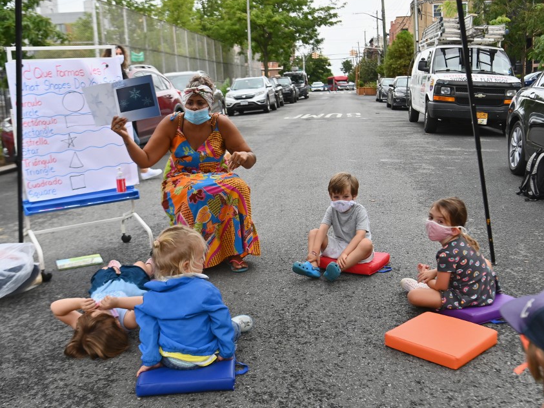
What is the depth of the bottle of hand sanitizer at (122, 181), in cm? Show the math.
Edge pixels: (120, 167), (121, 192)
Real span ≈ 24.5 cm
Apparent span = √((121 - 120)² + (192 - 167)²) = 25 px
Focal length ≈ 600 px
Depth = focal length · real span / apparent span = 600 · 24.5 / 25 = 588.0 cm
